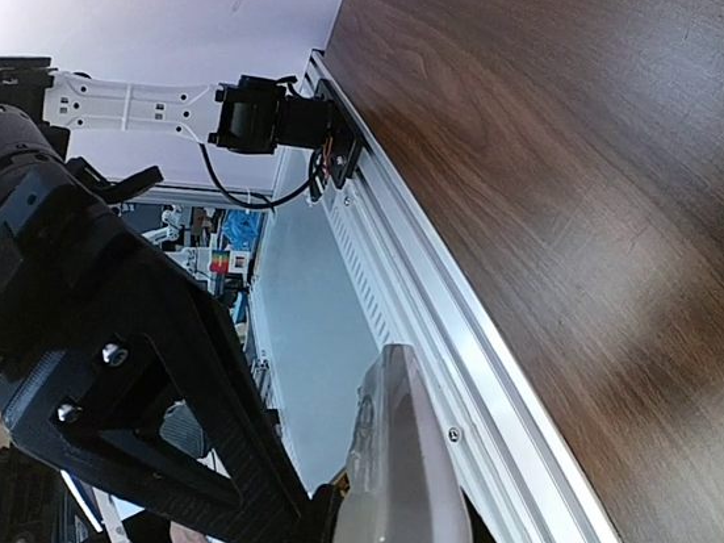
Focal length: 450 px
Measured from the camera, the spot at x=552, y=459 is 0.209 m away.
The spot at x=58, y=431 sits 0.089 m from the camera.
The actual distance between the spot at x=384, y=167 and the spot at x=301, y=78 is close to 0.373 m.
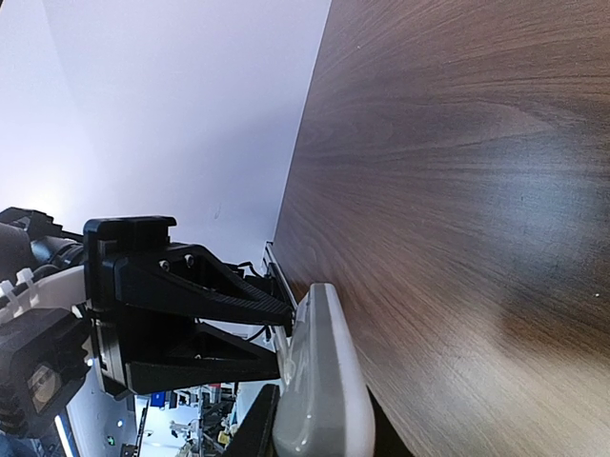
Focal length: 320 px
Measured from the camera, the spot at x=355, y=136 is 0.393 m away.
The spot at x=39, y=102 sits 0.576 m from the camera.
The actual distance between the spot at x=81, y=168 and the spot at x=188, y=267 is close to 0.713 m.
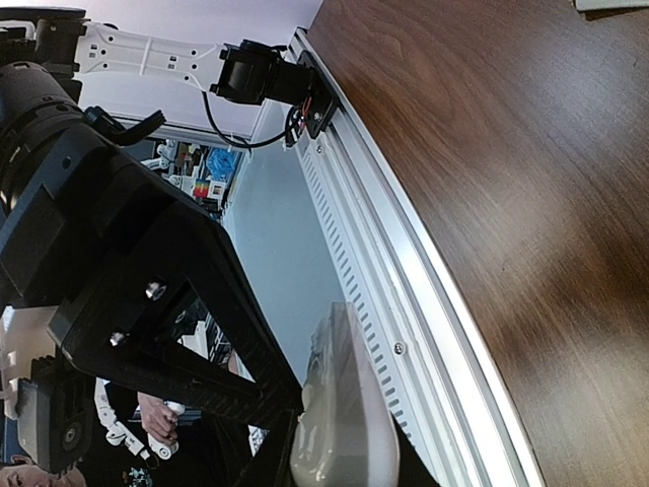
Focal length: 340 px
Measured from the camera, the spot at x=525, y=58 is 0.189 m away.
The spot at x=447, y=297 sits 0.243 m from the camera.
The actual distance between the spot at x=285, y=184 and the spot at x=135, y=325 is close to 0.461 m.
